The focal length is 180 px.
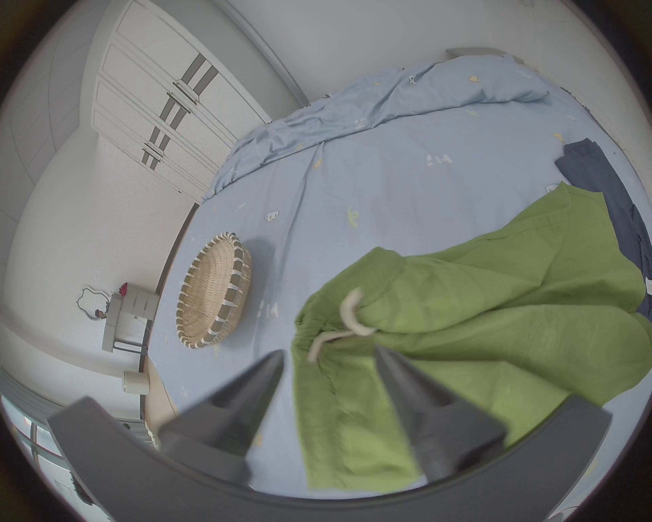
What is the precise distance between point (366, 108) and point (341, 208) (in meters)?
0.355

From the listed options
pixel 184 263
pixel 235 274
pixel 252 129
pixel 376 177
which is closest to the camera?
pixel 235 274

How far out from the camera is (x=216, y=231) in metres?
0.605

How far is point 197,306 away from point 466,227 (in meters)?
0.618

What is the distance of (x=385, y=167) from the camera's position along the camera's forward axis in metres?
0.322

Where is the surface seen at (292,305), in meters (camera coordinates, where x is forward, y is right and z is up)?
(0.292, -0.056, -0.074)

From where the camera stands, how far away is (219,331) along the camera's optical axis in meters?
0.259

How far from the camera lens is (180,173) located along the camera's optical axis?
135.5 centimetres

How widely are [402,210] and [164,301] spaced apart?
99.4 centimetres

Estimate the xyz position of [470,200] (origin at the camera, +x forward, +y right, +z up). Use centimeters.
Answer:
(21.3, 22.4, 9.4)

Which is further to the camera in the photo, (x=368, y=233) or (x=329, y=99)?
(x=329, y=99)

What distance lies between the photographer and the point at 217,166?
50.52 inches

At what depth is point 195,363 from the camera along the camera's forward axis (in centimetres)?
36.3

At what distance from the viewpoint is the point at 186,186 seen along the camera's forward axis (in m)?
1.538

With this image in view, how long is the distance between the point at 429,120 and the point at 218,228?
0.751 meters

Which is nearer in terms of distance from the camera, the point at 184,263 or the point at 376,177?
the point at 376,177

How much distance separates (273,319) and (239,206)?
18.42 inches

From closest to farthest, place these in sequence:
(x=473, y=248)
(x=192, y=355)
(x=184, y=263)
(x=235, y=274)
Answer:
(x=473, y=248) < (x=235, y=274) < (x=192, y=355) < (x=184, y=263)

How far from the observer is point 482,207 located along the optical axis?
199 mm

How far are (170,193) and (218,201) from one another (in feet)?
5.229

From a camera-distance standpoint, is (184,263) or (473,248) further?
(184,263)

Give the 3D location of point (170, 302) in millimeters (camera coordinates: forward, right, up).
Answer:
(598, -666, -175)

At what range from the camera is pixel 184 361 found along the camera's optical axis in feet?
1.300
